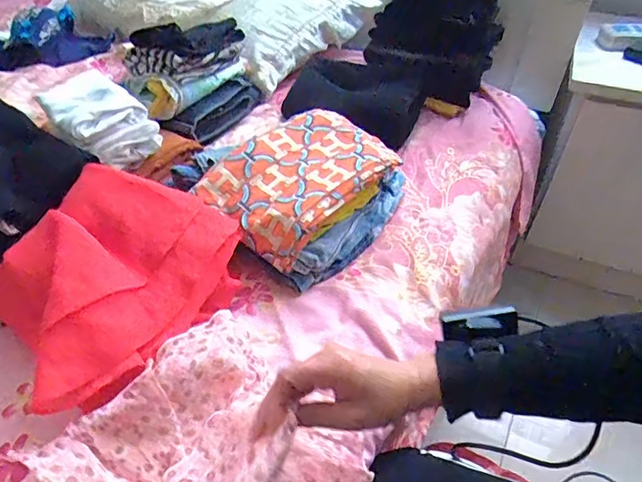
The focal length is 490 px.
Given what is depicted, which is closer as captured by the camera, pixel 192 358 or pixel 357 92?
pixel 192 358

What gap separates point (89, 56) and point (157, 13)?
17.3 centimetres

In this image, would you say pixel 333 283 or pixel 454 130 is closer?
pixel 333 283

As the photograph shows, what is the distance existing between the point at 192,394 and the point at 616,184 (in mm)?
961

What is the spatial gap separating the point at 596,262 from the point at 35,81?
129.3 centimetres

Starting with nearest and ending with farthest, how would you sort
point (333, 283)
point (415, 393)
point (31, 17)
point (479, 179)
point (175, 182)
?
1. point (415, 393)
2. point (333, 283)
3. point (175, 182)
4. point (479, 179)
5. point (31, 17)

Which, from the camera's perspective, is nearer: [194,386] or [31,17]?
[194,386]

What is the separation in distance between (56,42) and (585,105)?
1.072 metres

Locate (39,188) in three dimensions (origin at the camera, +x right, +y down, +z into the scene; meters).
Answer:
(-0.350, -0.065, 0.605)

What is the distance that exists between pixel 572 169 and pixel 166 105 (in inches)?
32.06

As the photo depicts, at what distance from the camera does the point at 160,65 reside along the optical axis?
0.774m

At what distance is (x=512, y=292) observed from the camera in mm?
1280

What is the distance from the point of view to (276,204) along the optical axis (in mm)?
627

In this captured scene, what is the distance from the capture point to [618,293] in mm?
1209

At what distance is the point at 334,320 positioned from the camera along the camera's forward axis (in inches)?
23.94

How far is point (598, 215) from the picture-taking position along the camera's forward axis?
3.546ft

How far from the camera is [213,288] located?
0.560 meters

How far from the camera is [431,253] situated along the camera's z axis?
0.690m

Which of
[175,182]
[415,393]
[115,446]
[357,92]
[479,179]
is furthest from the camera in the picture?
[357,92]

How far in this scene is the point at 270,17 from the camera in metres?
0.971

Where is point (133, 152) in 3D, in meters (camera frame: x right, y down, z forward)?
(-0.268, -0.127, 0.696)

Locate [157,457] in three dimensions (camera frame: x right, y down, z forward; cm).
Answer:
(-15.1, 20.0, 44.8)

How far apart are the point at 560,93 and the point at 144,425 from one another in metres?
0.917
